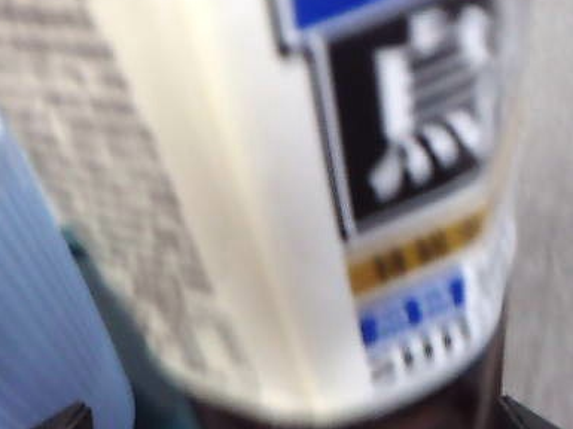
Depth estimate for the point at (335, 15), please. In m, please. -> It's roughly 0.063 meters from the lens.
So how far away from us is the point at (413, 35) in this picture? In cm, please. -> 6.7 centimeters or so.
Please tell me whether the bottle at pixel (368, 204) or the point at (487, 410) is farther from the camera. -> It would be the point at (487, 410).
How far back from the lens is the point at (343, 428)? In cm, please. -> 10.3 centimeters, roughly.
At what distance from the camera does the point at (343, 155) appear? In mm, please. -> Close to 71 millimeters.
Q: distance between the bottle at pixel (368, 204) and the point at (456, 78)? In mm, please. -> It's about 16 millimeters.
